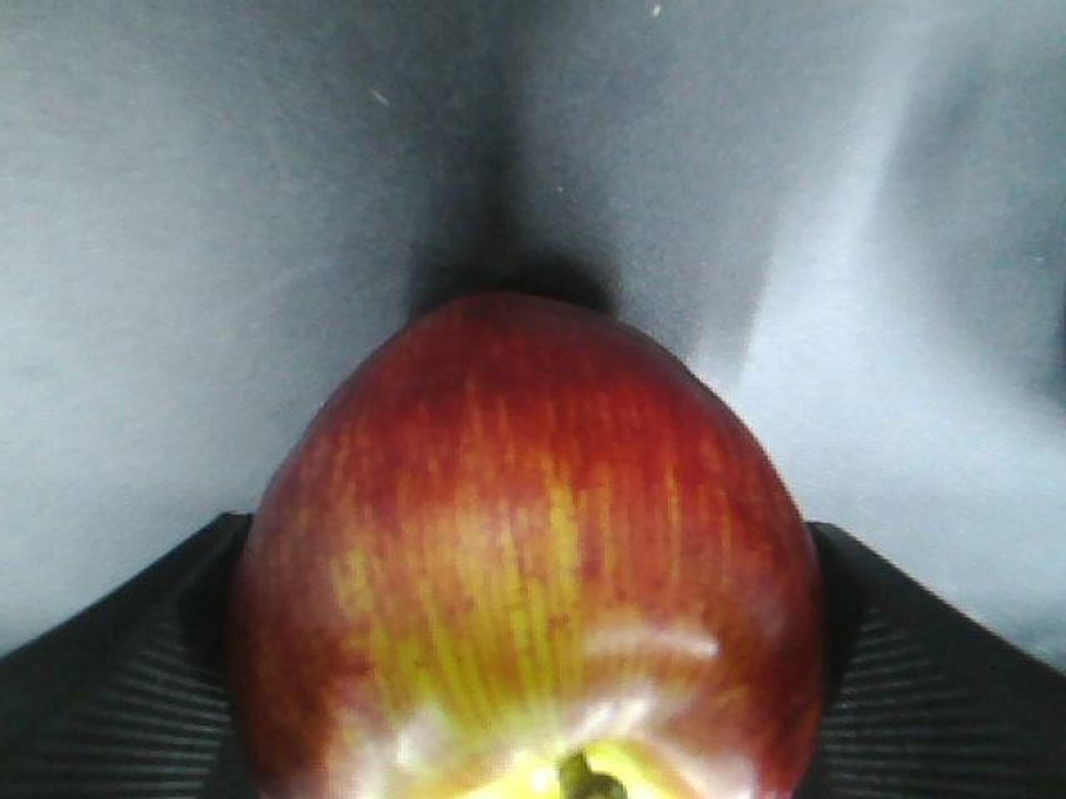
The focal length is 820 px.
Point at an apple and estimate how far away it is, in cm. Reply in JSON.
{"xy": [527, 578], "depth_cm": 8.4}
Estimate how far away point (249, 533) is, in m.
0.106
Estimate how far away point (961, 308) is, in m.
0.153
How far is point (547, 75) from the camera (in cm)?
12.8
